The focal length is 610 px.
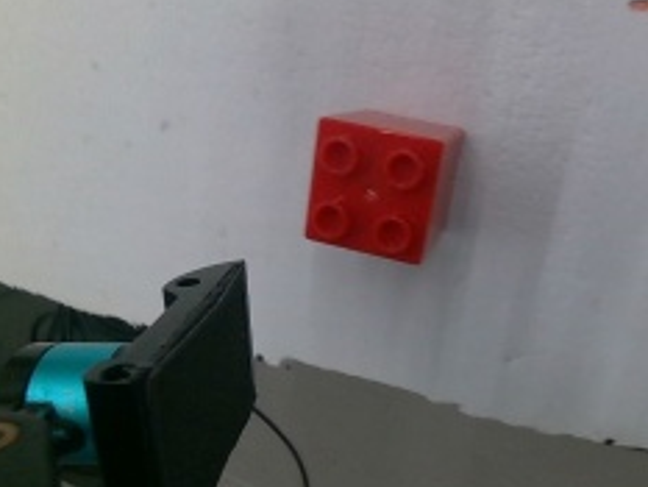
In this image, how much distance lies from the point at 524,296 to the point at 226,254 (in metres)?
0.098

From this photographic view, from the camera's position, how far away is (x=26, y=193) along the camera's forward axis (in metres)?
0.229

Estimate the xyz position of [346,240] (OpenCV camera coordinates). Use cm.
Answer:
(0.6, -0.1, 15.1)

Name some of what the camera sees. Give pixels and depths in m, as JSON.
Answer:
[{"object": "small red four-stud brick", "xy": [385, 185], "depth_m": 0.144}]

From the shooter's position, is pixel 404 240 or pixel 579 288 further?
pixel 579 288

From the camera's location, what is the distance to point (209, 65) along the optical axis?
0.631ft

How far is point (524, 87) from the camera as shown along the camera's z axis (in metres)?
0.162

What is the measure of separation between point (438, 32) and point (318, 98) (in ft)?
0.130

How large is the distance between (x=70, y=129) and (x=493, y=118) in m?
0.140

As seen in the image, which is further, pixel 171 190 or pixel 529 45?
pixel 171 190

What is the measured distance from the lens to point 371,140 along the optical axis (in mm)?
142

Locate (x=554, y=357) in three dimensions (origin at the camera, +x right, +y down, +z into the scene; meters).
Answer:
(0.070, 0.035, 0.176)

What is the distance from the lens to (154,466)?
71mm

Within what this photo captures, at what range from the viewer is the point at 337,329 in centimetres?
19.9

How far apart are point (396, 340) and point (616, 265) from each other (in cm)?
7.1

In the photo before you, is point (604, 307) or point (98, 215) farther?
point (98, 215)

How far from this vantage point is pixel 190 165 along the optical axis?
0.666 feet

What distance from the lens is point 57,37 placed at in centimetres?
20.9
